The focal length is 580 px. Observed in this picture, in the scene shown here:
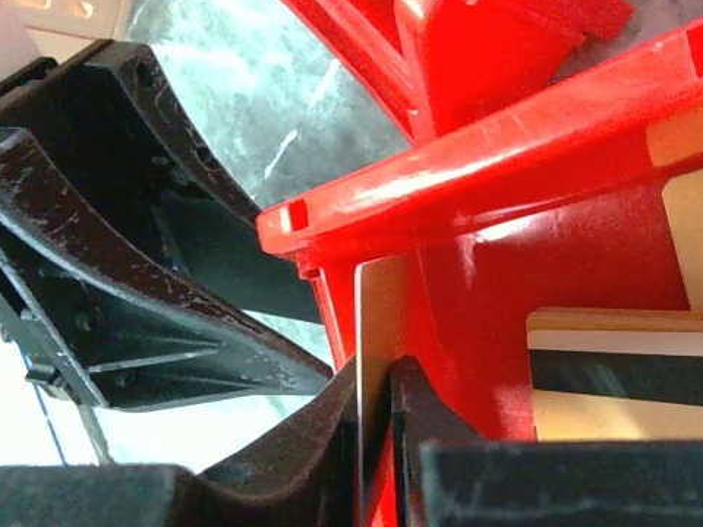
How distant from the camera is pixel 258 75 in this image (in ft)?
0.870

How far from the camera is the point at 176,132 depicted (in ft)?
0.570

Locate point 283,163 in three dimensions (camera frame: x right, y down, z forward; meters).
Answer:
(-0.029, -0.044, 0.261)

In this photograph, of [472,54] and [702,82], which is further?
[472,54]

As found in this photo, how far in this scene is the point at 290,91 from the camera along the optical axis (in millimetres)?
252

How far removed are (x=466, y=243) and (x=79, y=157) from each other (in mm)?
118

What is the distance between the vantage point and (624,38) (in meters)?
0.154

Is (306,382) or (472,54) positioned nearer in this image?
(472,54)

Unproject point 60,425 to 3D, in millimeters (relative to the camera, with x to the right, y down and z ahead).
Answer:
(-258, 145, 529)

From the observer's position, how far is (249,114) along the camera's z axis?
27.3 cm

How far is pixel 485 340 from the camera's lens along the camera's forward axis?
0.636 ft

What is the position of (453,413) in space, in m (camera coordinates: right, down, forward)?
(0.018, 0.026, 0.097)

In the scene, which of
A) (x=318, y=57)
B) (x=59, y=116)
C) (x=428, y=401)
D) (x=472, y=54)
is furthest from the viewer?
(x=318, y=57)

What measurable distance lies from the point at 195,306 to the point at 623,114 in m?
0.118

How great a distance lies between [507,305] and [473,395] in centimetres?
3.8

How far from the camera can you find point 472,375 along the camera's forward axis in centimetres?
20.0

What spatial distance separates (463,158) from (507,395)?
4.53 inches

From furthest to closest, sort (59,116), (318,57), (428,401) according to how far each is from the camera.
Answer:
1. (318,57)
2. (59,116)
3. (428,401)

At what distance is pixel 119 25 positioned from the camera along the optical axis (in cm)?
34.2

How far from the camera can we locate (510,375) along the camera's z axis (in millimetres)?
189

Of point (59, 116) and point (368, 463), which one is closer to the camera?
point (368, 463)

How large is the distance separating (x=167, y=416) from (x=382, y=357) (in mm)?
288

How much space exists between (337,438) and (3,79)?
0.124 meters
